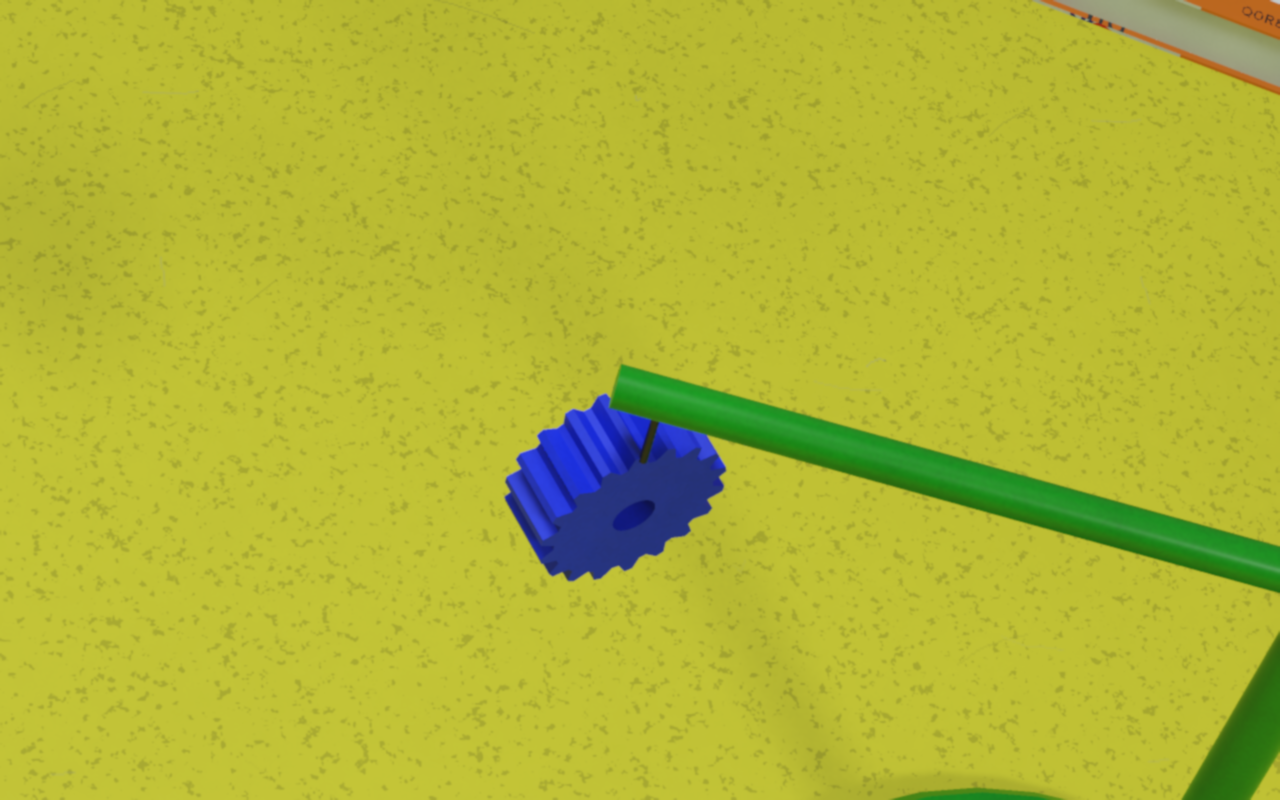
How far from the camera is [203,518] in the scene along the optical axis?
802mm

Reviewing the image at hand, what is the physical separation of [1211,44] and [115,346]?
1.018ft

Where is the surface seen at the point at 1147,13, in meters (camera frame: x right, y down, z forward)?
(0.135, -0.103, 0.946)

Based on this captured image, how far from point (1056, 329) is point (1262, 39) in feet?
0.372

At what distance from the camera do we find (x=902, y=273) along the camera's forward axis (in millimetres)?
885

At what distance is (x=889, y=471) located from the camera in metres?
0.582

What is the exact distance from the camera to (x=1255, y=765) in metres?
0.625

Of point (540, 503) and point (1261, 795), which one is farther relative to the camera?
point (1261, 795)

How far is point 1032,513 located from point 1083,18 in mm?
391

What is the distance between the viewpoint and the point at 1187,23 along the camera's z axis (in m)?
0.944

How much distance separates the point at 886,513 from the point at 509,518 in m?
0.091

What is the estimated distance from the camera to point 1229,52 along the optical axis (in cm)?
94.6

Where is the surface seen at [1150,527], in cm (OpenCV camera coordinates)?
(8.4, 2.1, 58.5)

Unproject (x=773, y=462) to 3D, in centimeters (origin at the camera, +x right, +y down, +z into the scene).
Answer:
(3.2, 1.5, 84.2)

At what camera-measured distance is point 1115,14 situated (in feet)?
3.117

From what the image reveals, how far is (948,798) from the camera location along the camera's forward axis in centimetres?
77.6

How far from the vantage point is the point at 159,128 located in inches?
34.24

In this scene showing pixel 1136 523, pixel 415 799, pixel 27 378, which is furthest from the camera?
pixel 27 378

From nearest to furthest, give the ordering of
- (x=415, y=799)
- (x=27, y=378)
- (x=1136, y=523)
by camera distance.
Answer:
1. (x=1136, y=523)
2. (x=415, y=799)
3. (x=27, y=378)

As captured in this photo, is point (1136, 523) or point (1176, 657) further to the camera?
point (1176, 657)

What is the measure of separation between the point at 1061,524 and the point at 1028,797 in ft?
0.679

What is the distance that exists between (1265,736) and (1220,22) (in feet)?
1.188
